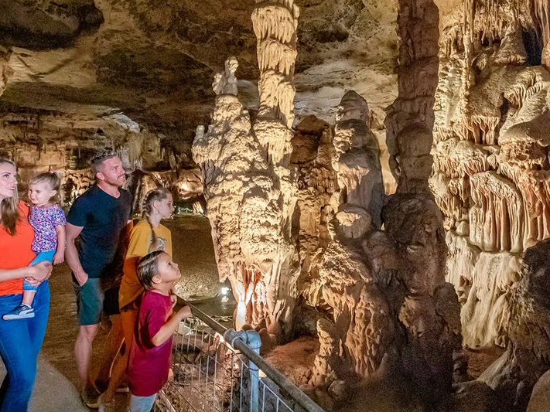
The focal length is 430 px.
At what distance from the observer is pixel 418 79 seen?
15.2ft

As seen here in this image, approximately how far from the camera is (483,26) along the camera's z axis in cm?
743

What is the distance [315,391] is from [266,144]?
3.85 metres

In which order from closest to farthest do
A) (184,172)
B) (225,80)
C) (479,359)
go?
(479,359)
(225,80)
(184,172)

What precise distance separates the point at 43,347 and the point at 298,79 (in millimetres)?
7848

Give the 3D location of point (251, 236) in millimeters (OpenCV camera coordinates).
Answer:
(-355, 463, 6650)

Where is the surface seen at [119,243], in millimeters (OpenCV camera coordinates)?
(-950, 229, 2752)

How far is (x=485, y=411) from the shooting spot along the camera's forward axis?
3845 millimetres

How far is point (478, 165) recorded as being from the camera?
24.1 feet

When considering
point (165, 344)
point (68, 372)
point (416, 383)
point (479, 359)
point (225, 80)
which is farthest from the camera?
point (225, 80)

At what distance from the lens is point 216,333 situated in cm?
287

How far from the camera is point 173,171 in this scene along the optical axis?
15.5 meters

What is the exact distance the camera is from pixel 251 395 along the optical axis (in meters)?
2.28

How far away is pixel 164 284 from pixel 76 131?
575 inches

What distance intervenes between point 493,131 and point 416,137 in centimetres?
368

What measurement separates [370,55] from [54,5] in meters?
6.01

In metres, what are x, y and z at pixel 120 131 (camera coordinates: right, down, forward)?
(-5.29, -2.59, 15.41)

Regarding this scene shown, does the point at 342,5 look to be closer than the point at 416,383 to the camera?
No

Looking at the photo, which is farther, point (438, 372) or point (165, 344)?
point (438, 372)

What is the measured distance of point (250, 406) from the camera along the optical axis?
237 centimetres

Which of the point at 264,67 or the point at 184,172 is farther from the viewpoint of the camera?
the point at 184,172

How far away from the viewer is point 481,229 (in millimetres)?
7447

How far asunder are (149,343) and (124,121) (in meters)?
13.5
